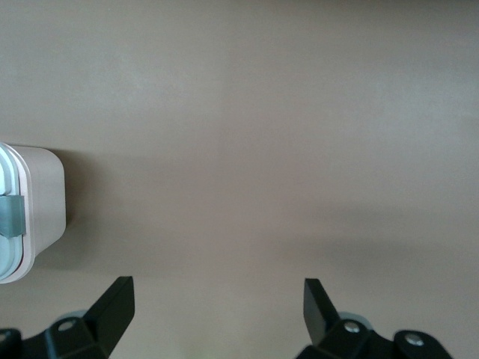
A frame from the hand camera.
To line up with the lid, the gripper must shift left.
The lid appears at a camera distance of 43.3 centimetres.
